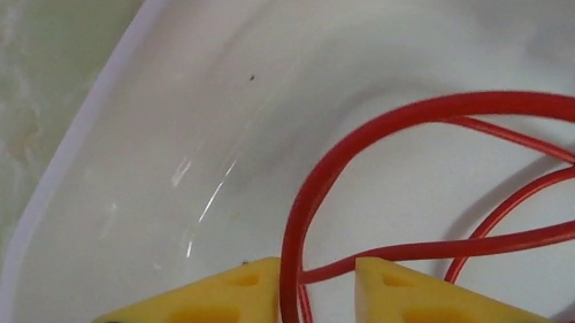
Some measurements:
Q: What is the up/down distance the TCP must travel in the tool frame to align with the white bin at (166, 76)?
A: 0.025 meters up in the tool frame.
Q: How far do I need to slide sideways to line up with the white bin at (166, 76)?
A: Around 0.038 meters to the left.
Q: Still short of the white bin at (166, 76) after the jaws advance 0.05 meters straight ahead? Answer yes or no.
A: No.
